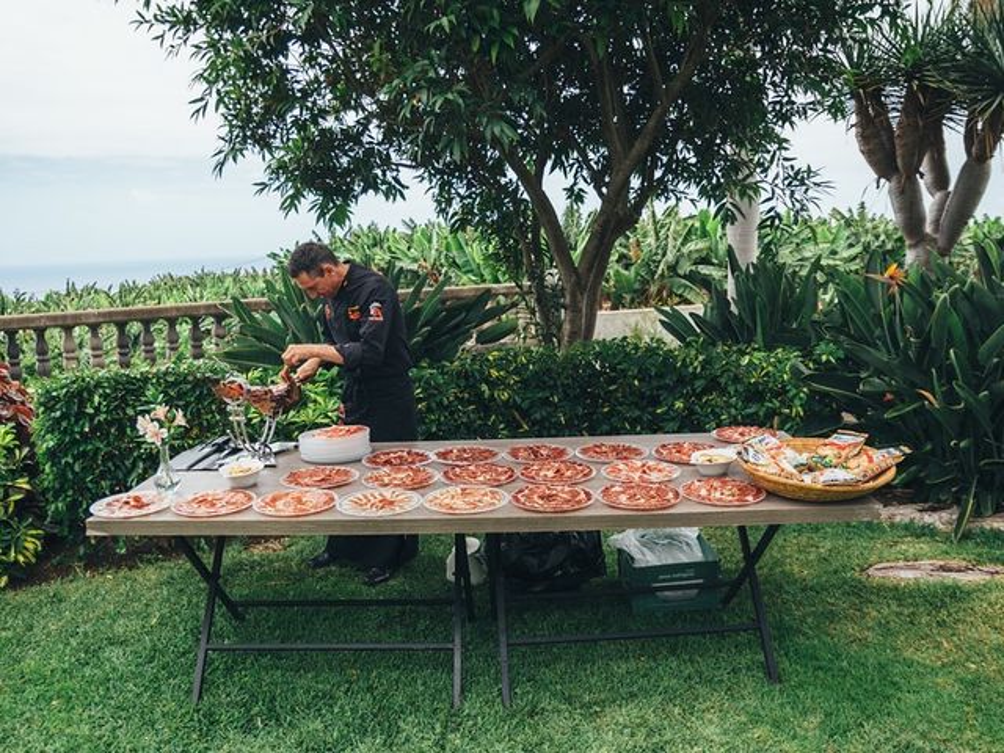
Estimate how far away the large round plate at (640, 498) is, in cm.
352.0
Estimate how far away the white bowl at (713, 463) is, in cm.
384.4
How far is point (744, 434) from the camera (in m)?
4.420
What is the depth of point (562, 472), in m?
3.918
